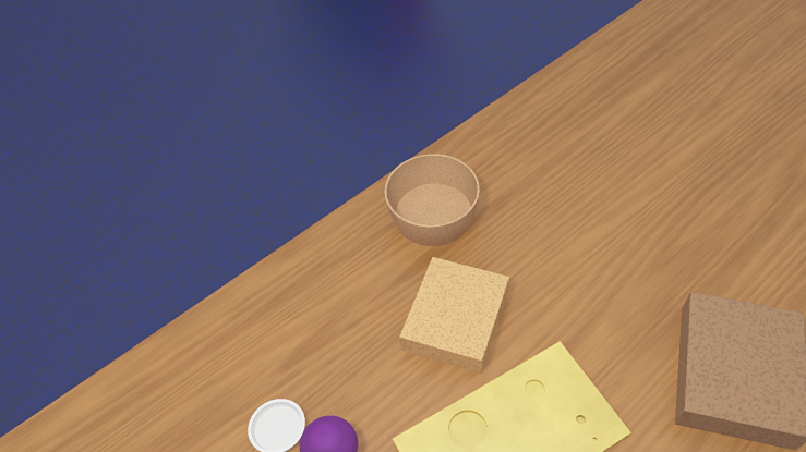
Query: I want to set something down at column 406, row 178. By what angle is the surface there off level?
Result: 81 deg
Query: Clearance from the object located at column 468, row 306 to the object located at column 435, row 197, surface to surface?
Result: 3.2 cm
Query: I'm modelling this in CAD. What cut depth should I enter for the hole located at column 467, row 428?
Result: 0.6 cm
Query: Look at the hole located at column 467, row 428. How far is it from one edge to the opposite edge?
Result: 4.0 cm
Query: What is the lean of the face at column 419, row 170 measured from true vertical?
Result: 8 deg
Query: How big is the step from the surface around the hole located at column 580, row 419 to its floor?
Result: 0.6 cm
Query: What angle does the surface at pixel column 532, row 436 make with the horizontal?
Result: 0 deg
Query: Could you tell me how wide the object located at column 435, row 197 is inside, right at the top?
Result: 11.0 cm
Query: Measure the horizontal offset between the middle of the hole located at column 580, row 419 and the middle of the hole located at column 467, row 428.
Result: 11.6 cm
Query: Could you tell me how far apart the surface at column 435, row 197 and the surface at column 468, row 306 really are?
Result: 18.6 cm
